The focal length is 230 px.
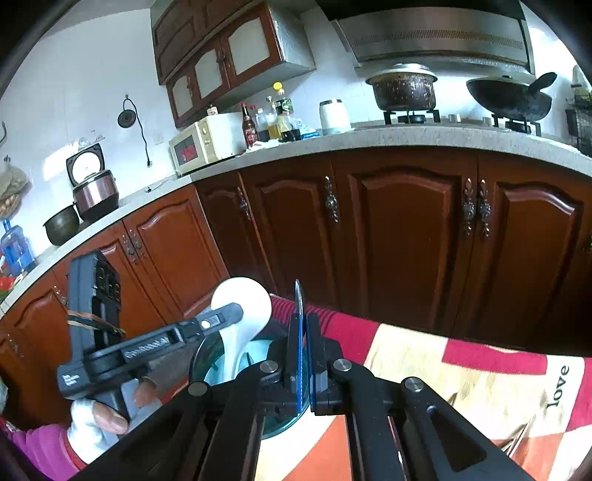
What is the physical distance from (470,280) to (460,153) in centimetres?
35.6

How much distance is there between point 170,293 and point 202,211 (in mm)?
471

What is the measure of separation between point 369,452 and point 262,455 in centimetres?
25.7

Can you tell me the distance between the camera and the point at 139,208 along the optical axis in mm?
855

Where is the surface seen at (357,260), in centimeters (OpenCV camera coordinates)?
(19.7, -0.8, 74.7)

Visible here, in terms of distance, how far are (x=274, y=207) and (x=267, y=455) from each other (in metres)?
0.768

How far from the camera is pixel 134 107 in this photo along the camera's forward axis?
1011 mm

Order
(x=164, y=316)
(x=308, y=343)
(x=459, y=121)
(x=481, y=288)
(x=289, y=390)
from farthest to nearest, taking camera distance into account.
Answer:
1. (x=164, y=316)
2. (x=481, y=288)
3. (x=459, y=121)
4. (x=308, y=343)
5. (x=289, y=390)

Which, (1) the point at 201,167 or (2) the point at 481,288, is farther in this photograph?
(1) the point at 201,167

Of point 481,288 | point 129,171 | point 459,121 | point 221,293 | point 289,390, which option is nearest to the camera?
point 289,390

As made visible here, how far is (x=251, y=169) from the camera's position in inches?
31.03

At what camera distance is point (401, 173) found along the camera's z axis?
19.93 inches

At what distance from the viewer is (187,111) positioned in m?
1.179

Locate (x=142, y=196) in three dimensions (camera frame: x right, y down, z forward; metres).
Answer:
(-0.723, -0.311, 0.848)

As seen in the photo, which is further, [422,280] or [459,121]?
[422,280]

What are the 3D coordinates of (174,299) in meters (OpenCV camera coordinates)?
(-0.658, 0.194, 1.081)

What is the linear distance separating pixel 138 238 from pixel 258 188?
0.624 metres

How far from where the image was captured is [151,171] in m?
1.274

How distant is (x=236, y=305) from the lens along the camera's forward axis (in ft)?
0.646

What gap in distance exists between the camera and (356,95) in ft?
2.885

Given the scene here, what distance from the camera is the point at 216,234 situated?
1.186 m

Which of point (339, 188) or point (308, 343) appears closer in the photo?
point (308, 343)

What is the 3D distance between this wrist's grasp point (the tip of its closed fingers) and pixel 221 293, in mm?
107

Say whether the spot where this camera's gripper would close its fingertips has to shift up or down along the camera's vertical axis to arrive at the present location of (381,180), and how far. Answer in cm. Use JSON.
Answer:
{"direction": "up", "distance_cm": 25.6}

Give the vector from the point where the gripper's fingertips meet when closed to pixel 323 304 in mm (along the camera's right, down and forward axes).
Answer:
(109, 144, 852)

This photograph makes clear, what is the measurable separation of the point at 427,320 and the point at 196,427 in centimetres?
82.1

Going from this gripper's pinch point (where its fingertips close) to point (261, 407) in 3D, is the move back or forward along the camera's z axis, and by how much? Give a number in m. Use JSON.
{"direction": "back", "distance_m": 0.066}
